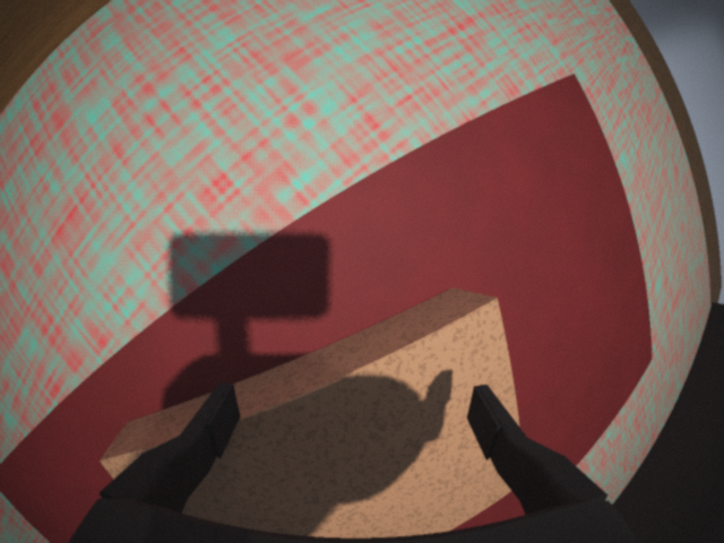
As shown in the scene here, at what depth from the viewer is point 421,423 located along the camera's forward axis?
0.386 feet

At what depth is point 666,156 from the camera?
241 millimetres

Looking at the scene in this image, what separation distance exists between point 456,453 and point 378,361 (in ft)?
0.218

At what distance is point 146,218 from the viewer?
0.383 feet

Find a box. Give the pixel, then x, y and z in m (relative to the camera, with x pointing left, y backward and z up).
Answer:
[356, 430], at (0.002, -0.110, -0.061)

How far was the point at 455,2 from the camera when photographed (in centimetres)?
14.9

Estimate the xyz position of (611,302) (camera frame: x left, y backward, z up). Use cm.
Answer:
(-21.3, -20.6, -2.7)

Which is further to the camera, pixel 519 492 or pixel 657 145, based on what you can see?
pixel 657 145

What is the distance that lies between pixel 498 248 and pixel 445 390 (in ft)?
0.292

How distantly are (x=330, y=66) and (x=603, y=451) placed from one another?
437 mm

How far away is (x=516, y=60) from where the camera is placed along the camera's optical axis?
0.537 feet

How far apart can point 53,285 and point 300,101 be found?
0.157m

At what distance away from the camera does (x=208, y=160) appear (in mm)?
123

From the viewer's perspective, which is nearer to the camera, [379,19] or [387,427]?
[387,427]

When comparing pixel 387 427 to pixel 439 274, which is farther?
pixel 439 274

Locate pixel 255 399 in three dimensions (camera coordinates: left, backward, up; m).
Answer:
(0.042, -0.110, -0.050)

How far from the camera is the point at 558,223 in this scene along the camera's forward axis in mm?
179

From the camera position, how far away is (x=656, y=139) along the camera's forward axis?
0.231 metres
